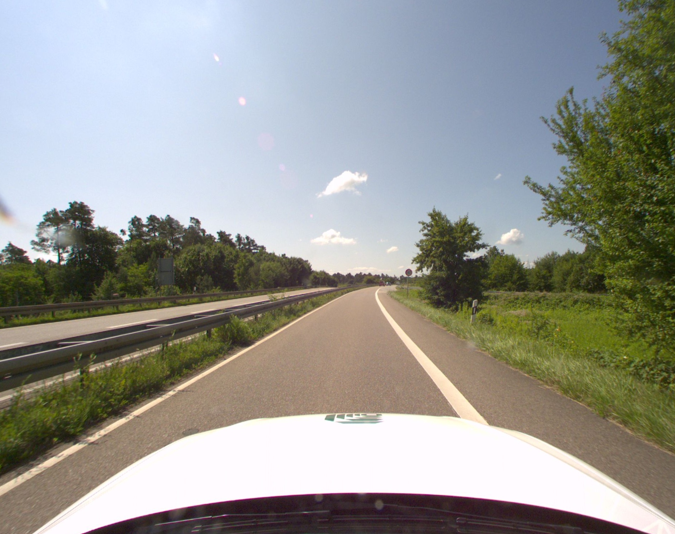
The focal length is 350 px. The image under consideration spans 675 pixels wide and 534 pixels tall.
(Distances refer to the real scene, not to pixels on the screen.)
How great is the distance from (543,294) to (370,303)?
60.7 ft

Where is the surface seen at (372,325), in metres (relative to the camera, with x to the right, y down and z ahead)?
(1.24, 2.05, 12.11)

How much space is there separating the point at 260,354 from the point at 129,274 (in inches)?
2734

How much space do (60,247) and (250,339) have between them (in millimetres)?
79935

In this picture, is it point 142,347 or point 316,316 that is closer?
point 142,347

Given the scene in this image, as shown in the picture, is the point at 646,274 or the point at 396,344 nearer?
the point at 646,274

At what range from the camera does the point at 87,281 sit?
65.0 meters

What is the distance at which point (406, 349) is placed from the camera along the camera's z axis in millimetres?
7787

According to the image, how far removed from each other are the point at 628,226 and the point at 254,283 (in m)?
49.2

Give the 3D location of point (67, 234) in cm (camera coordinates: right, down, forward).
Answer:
(-5089, -597, 6820)

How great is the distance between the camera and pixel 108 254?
7248cm

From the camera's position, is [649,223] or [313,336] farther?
[313,336]

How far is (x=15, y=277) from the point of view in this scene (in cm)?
5686

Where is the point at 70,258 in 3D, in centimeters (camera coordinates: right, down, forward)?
(-5136, -154, 6938)

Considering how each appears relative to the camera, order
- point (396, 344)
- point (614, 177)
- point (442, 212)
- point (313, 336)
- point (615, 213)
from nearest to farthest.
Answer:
1. point (614, 177)
2. point (615, 213)
3. point (396, 344)
4. point (313, 336)
5. point (442, 212)

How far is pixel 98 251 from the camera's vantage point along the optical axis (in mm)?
71795

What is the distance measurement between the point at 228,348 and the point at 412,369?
4265mm

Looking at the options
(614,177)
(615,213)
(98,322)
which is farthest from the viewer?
(98,322)

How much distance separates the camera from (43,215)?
74.8 m

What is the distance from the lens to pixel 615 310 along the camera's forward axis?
6.12 m

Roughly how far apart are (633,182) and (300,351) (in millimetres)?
6567

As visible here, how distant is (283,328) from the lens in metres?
11.8

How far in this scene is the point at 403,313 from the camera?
16.9m
